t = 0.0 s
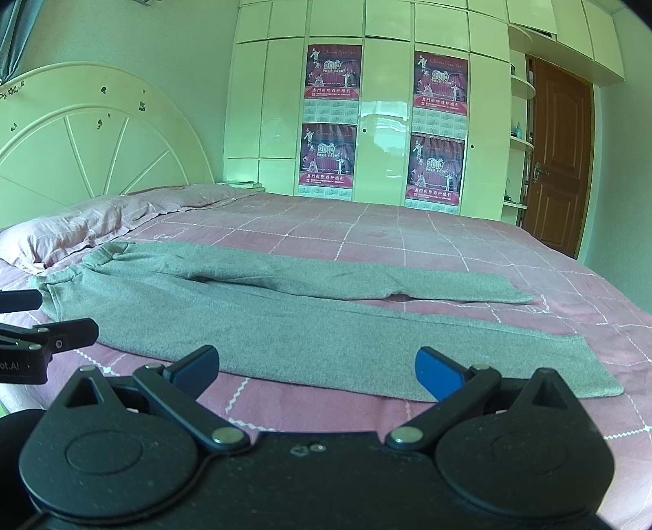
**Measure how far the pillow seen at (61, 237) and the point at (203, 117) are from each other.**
1.48m.

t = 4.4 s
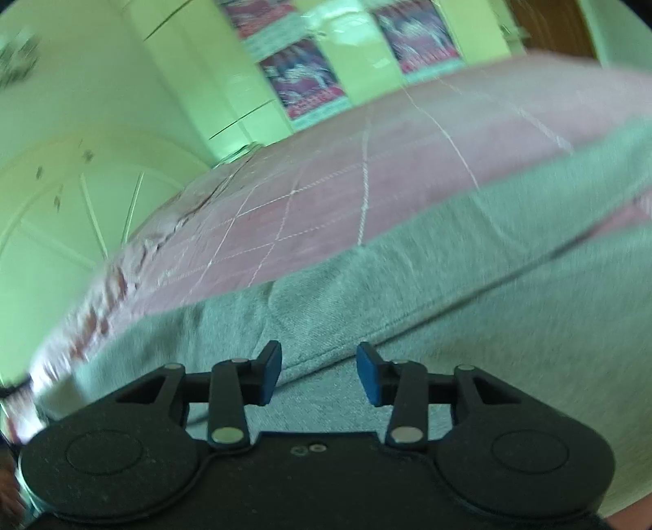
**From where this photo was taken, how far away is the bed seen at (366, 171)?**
0.47m.

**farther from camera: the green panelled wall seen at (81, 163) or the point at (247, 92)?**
The point at (247, 92).

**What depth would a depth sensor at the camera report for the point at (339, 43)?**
1.36m.

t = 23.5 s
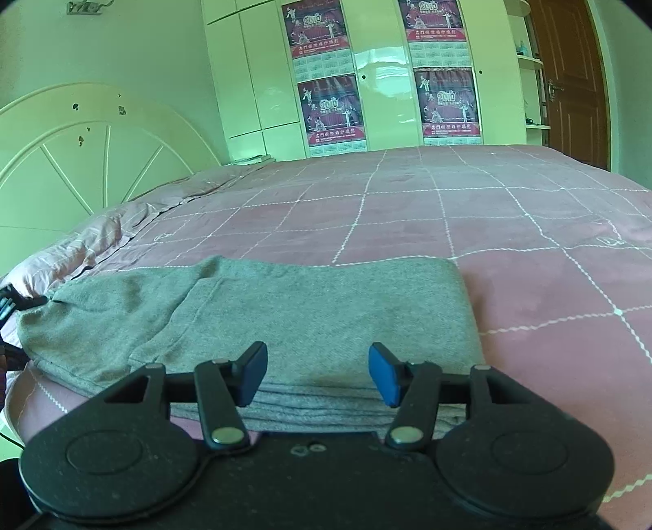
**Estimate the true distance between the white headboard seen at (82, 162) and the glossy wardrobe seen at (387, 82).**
1.70m.

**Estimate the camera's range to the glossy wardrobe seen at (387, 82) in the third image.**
1.55m.

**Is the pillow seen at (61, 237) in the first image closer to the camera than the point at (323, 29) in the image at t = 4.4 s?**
Yes.

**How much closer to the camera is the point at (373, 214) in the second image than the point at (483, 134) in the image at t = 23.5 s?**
1.20m.

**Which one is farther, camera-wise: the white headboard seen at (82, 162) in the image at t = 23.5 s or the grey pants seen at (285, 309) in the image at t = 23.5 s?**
The white headboard.

